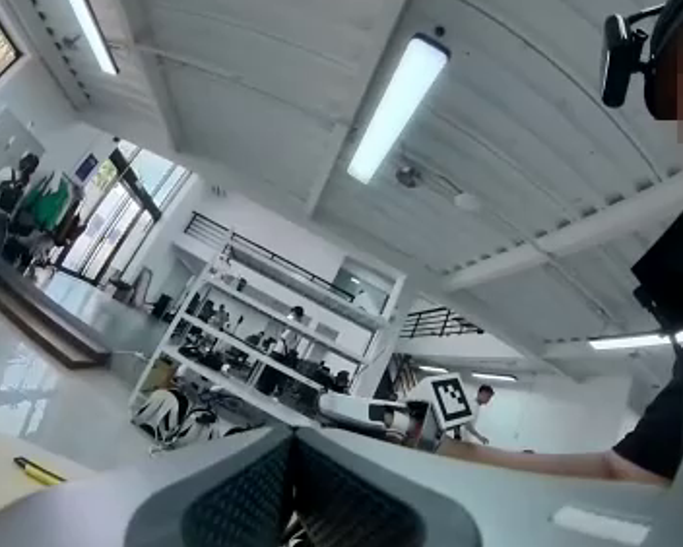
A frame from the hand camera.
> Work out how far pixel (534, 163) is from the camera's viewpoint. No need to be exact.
1.8 meters
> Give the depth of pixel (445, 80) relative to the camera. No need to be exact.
1.6 meters
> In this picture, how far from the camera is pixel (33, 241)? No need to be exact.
2.9 meters
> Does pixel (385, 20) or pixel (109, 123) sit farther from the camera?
pixel (109, 123)
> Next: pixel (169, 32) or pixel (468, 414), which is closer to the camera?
pixel (468, 414)
